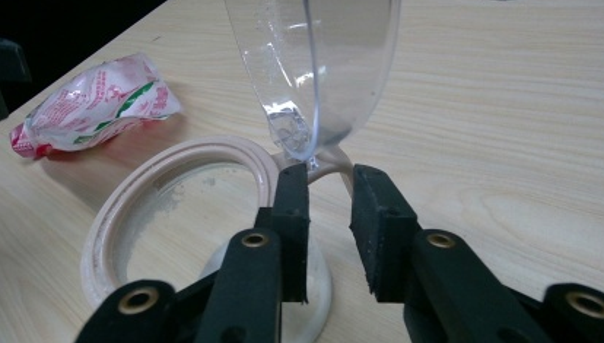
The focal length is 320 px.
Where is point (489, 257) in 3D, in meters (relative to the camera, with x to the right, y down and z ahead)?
(0.098, 0.045, 0.165)

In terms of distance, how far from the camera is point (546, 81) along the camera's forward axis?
0.228 meters

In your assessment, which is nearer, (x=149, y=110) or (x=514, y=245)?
(x=514, y=245)

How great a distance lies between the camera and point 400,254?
77 millimetres

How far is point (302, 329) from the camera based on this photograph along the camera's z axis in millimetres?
166

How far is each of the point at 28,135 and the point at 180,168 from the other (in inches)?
11.63

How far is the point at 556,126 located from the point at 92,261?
10.19 inches

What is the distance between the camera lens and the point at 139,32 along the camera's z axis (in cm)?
51.4

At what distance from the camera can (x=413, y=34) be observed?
309mm

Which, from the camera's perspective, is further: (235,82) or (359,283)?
(235,82)

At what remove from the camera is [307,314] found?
0.170 meters

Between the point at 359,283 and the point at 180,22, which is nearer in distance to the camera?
the point at 359,283

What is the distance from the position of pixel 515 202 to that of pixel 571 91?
0.341 feet

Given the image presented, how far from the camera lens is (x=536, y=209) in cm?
17.4

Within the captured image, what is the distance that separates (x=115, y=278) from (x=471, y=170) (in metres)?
0.197

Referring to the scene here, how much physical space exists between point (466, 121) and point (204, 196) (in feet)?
0.659

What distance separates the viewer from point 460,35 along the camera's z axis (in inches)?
11.35

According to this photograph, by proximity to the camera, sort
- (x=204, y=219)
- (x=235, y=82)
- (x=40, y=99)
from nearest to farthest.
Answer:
(x=204, y=219)
(x=235, y=82)
(x=40, y=99)

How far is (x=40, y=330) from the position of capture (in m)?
0.210

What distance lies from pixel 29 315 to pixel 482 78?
0.374m

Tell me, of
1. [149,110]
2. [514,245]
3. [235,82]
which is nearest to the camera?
[514,245]

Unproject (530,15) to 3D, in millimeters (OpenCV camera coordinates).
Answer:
(204, -139, 279)

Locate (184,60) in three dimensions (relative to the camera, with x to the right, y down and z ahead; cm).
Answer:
(-15.1, -14.2, 40.6)
